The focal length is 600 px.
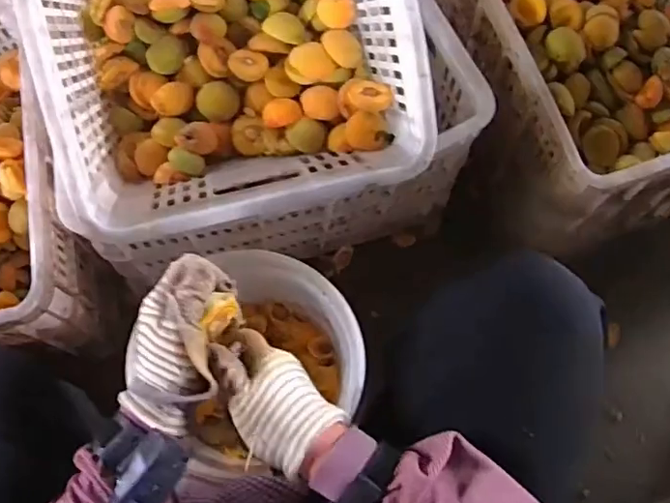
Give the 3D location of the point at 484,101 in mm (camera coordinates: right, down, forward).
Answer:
(179, -162, 657)

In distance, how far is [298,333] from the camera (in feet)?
2.573

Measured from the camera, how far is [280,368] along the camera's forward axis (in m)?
0.437

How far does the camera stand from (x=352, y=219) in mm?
796

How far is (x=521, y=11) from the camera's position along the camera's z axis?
74.0 cm

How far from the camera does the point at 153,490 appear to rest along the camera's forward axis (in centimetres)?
36.3

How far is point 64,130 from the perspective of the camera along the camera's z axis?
49.1 cm

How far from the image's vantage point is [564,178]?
2.210 feet

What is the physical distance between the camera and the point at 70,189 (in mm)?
504

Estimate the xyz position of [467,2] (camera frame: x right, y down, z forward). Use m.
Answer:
(0.213, -0.342, 0.797)

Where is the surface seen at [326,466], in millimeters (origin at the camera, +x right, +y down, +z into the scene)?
(2, 151, 406)

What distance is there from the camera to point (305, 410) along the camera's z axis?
421 millimetres
